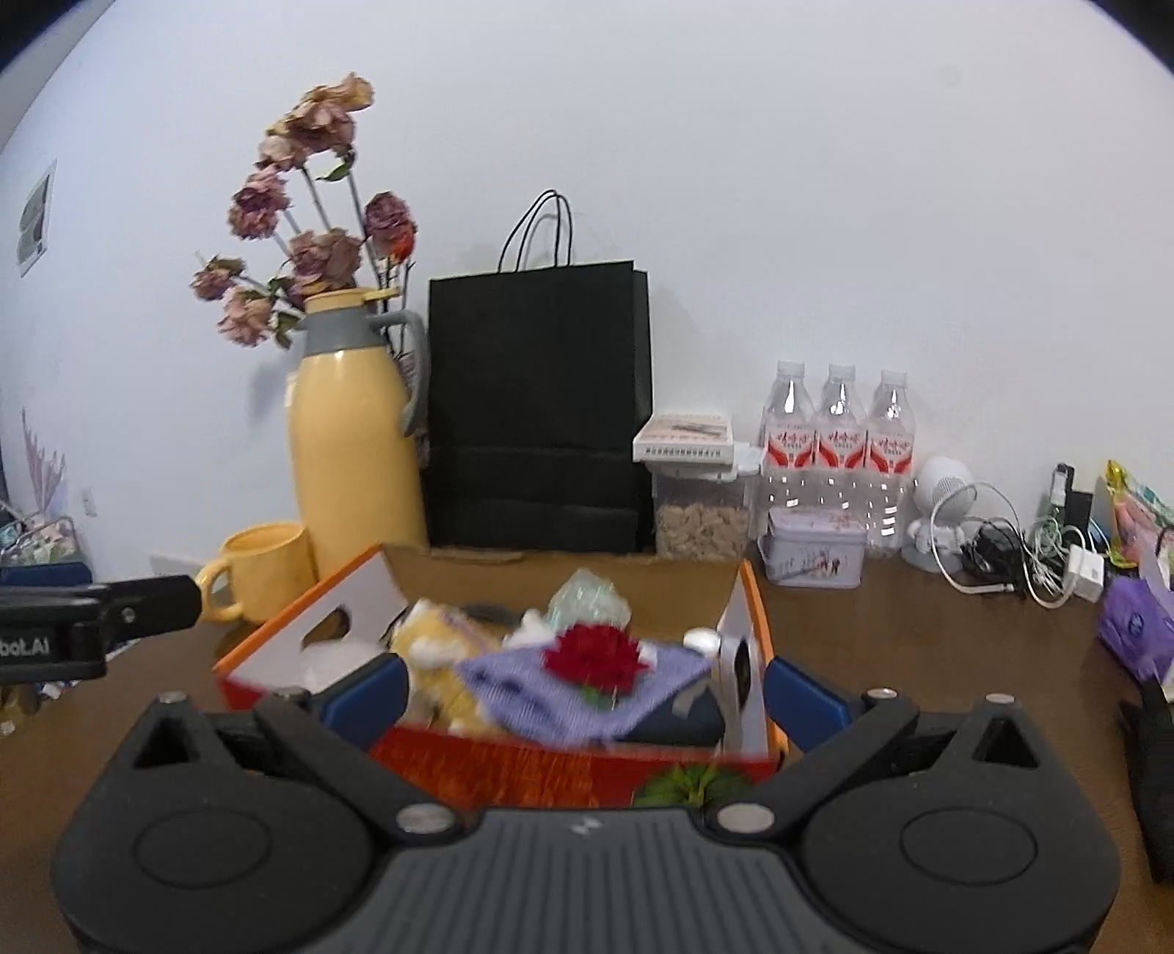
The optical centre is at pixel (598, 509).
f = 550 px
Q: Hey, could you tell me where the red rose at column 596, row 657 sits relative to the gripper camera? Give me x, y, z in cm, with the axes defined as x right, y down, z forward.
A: [0.5, 7.0, 29.0]
